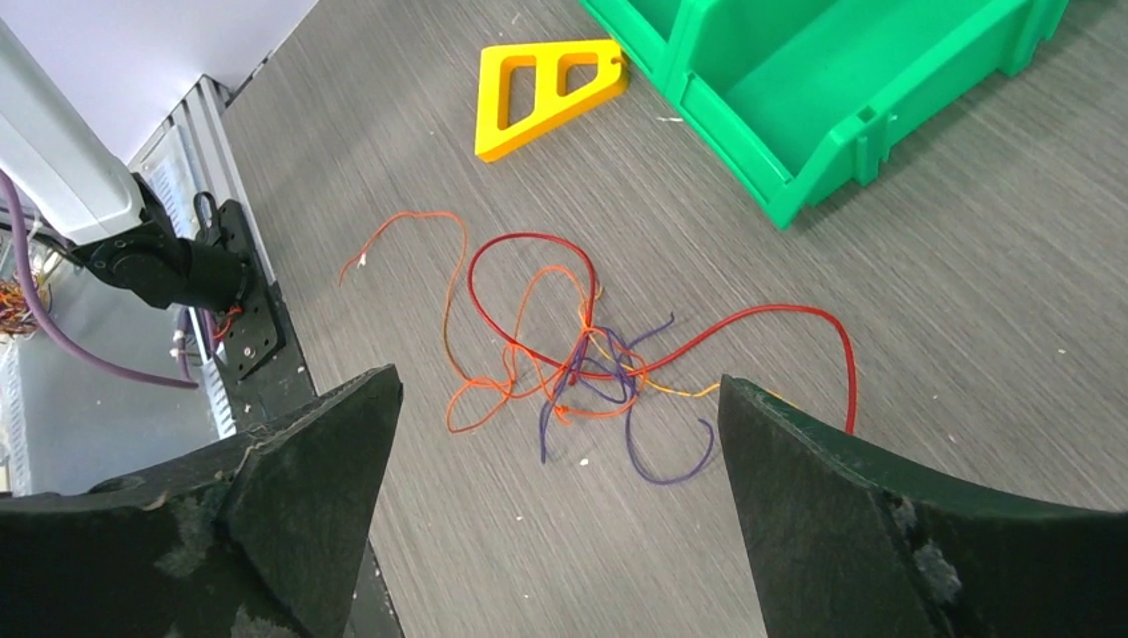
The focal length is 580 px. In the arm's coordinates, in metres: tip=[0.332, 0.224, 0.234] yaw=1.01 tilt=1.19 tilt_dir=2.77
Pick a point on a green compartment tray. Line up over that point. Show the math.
Green compartment tray: at (805, 80)
Where the gripper would land: (724, 436)
Error right in the picture: about 0.068 m
Error up in the picture: about 0.216 m
Picture right, in the arm's axes = (cos(yaw), sin(yaw)) = (cos(1.01), sin(1.01)) = (0.532, 0.847)
Picture up, in the arm's axes = (-sin(yaw), cos(yaw)) = (-0.847, 0.532)
Move = error right * picture right + error up * picture up = 0.068 * (0.532, 0.847) + 0.216 * (-0.847, 0.532) = (-0.147, 0.173) m
New position = tip + move = (0.332, 0.224) + (-0.147, 0.173) = (0.185, 0.397) m
Distance to move = sqrt((-0.147)^2 + 0.173^2) = 0.227 m
Lined up to begin with (within 0.02 m)? 0.227 >= 0.02, so no
